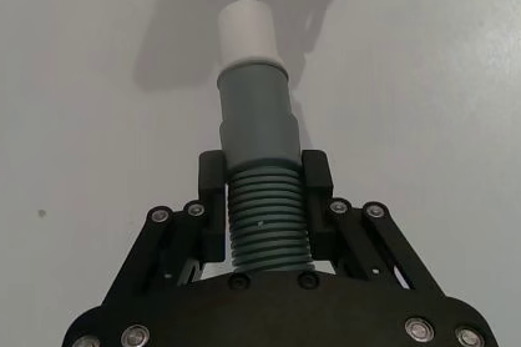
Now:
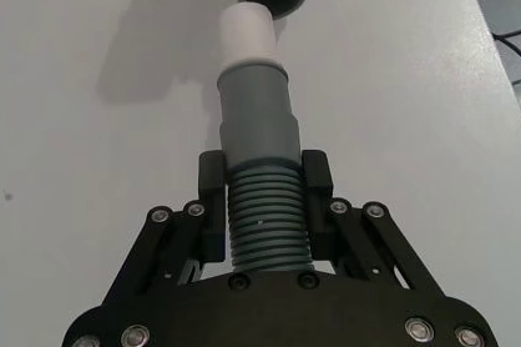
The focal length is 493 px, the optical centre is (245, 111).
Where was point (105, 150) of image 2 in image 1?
[142, 151]
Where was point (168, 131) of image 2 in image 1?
[211, 127]
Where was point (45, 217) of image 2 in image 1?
[78, 226]
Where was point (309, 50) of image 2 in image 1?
[366, 32]
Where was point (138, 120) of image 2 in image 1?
[178, 117]
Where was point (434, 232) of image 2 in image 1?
out of view
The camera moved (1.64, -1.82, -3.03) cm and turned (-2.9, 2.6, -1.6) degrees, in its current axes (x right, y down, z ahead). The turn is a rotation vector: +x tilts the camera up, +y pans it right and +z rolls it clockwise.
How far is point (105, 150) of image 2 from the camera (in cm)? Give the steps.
Match in image 1: (142, 151)
Lens distortion: small
With the camera's turn undone = (142, 151) rotated by (2.9, -2.6, 1.6) degrees = (118, 123)
Disparity in y = 123 - 150 = -27 px
Pixels from centre = 123 - 111 = 12 px
Depth = (focal length · move down - pixels from centre · move ahead) / disparity = (493 · (-1.82) - 12 · (-3.03)) / (-27) = (-897.26 - (-36.36)) / (-27) = -860.9 / (-27) = 31.9 cm
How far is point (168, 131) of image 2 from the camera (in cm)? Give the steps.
Match in image 1: (211, 127)
Lens distortion: small
With the camera's turn undone = (211, 127) rotated by (2.9, -2.6, 1.6) degrees = (188, 101)
Disparity in y = 101 - 131 = -30 px
Pixels from centre = 101 - 111 = -10 px
Depth = (focal length · move down - pixels from centre · move ahead) / disparity = (493 · (-1.82) - (-10) · (-3.03)) / (-30) = (-897.26 - 30.3) / (-30) = -927.56 / (-30) = 30.9 cm
